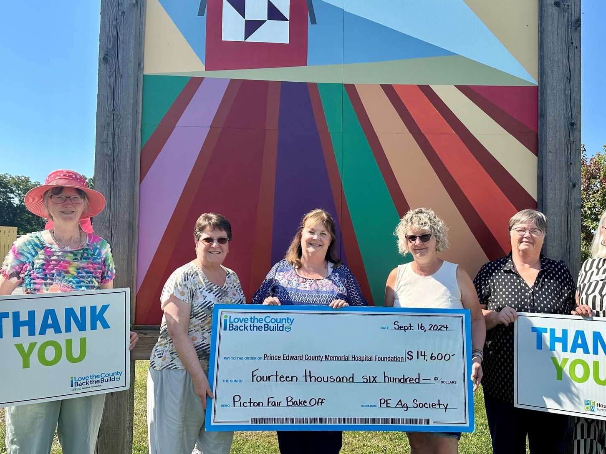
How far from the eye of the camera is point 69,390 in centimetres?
260

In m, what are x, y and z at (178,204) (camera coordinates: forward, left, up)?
(3.57, 0.89, 0.16)

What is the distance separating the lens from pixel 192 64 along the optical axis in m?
3.60

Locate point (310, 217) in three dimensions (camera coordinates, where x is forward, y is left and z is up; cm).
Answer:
(288, -5, 6)

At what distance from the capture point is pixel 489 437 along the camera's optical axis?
4325 mm

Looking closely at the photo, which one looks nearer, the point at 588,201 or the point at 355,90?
the point at 355,90

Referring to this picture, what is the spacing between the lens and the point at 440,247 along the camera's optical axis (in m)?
2.86

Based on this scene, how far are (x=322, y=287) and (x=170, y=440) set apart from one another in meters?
1.24

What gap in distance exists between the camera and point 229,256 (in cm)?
355

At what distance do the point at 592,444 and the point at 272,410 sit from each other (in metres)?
1.86

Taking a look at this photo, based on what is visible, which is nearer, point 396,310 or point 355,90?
point 396,310

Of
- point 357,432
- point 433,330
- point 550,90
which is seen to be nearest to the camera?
point 433,330

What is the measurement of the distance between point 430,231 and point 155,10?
2565mm

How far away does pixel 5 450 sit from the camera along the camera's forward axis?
4.24 metres

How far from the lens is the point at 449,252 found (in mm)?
3503

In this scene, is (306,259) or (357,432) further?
(357,432)

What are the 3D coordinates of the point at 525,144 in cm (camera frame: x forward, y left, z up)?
(349, -165, 62)

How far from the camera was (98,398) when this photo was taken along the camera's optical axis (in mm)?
2748

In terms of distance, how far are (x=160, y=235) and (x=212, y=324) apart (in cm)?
110

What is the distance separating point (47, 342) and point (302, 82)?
231cm

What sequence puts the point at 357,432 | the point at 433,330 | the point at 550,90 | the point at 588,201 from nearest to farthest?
the point at 433,330 < the point at 550,90 < the point at 357,432 < the point at 588,201

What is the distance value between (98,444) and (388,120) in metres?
3.15

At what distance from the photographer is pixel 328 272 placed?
9.49ft
